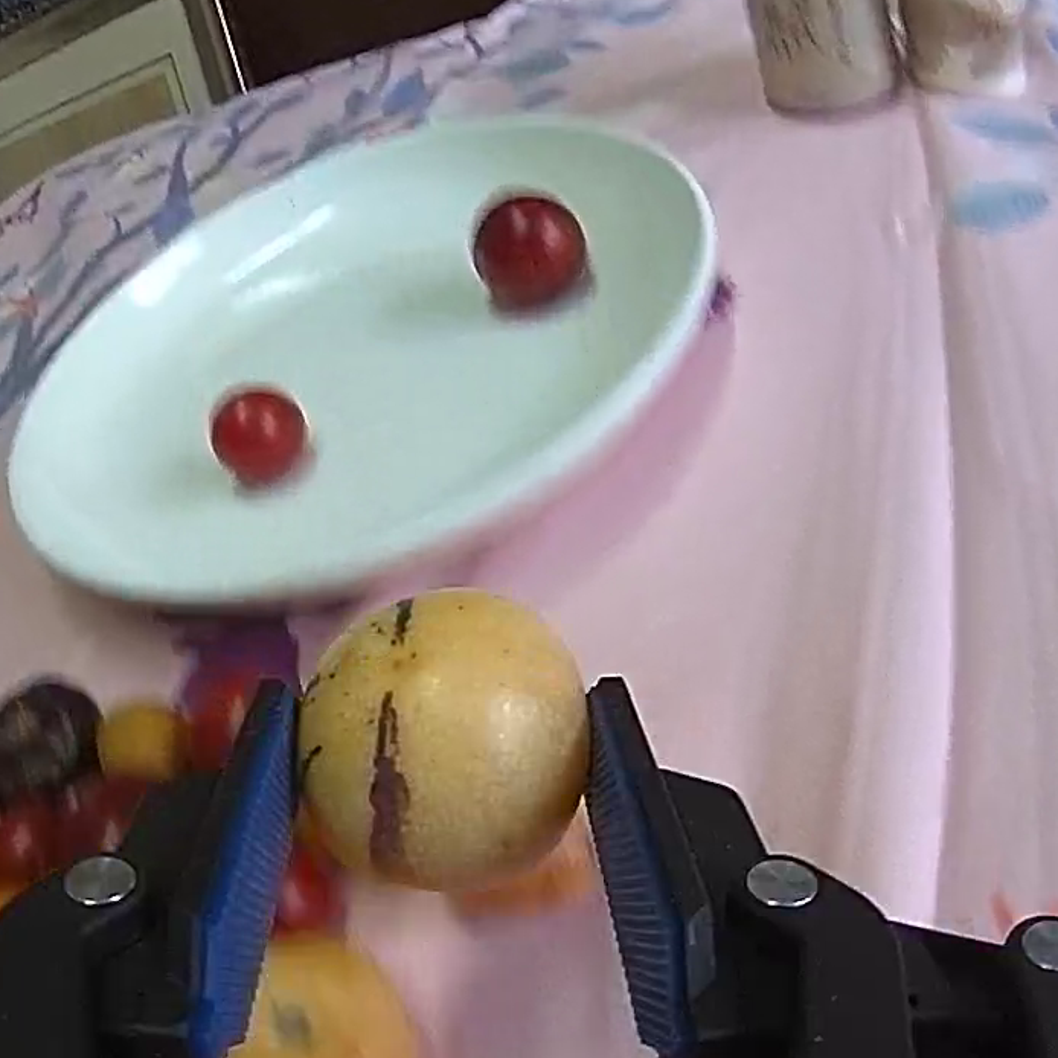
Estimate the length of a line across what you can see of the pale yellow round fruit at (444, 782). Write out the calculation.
Actual span ≈ 4.0 cm
Edges: (444, 589), (444, 892)
Span in pixels = 892 - 589 = 303 px
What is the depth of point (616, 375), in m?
0.27
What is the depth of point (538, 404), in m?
0.28
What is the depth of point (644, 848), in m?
0.08
